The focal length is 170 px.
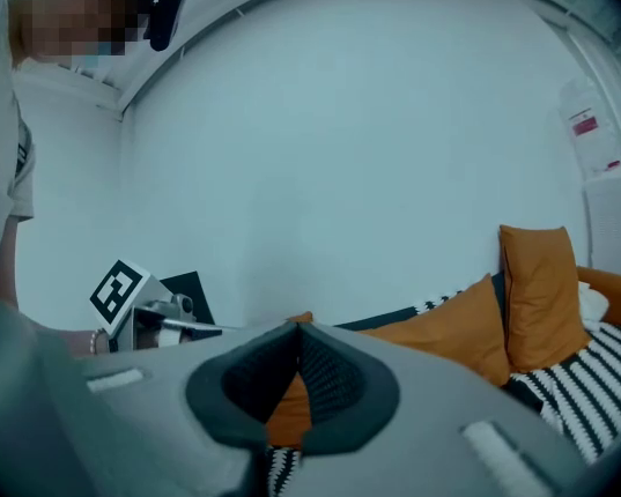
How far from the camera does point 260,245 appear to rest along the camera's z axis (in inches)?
28.60

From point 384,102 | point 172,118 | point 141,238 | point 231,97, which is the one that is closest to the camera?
point 384,102

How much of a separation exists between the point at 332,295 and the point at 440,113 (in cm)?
85.0

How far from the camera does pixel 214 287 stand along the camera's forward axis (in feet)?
2.681

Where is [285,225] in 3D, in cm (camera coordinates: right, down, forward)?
(-10.2, -9.0, 69.1)

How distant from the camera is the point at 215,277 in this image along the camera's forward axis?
809 millimetres

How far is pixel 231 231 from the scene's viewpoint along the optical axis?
75.4 centimetres

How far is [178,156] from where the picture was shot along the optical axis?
80.1 cm

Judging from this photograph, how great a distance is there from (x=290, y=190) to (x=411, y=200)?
17.96 inches

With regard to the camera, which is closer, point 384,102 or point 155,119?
point 384,102

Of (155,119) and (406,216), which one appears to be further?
(155,119)

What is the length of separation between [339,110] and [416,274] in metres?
0.706

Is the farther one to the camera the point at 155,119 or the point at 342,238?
the point at 155,119

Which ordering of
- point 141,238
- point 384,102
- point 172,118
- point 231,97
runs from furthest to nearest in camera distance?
1. point 141,238
2. point 172,118
3. point 231,97
4. point 384,102

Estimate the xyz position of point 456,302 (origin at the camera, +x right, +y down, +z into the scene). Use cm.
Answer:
(45.5, 17.3, 45.5)

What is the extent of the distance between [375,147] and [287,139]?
0.356 metres

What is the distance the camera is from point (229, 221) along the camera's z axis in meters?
0.752

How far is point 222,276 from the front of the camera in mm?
797

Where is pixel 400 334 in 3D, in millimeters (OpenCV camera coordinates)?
(270, 259, 471)

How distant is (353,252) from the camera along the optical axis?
0.642m

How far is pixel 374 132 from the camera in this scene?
56.9 centimetres

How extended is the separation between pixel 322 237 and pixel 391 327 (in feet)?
1.288

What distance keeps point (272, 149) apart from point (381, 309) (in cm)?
78.5
